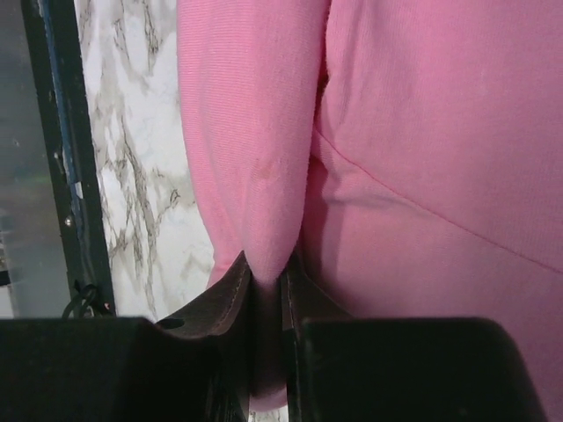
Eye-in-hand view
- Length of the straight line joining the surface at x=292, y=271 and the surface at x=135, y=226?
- The distance is about 189 millimetres.
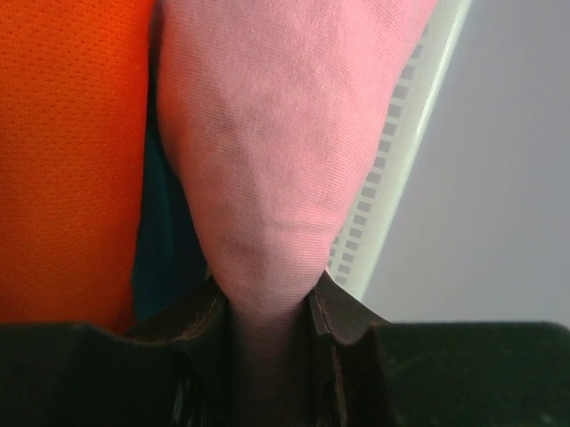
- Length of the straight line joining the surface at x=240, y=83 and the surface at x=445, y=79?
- The distance is about 144 millimetres.
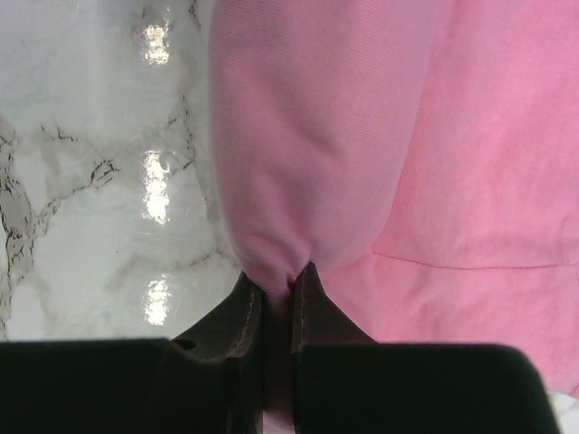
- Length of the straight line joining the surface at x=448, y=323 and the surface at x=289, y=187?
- The distance is about 110 millimetres.
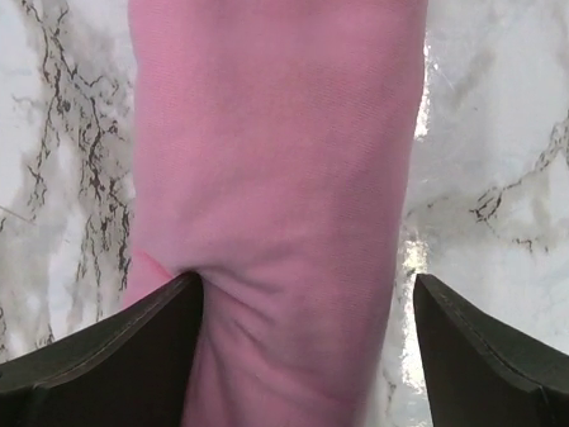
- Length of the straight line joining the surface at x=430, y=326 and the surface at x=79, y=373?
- The distance is about 84 millimetres.
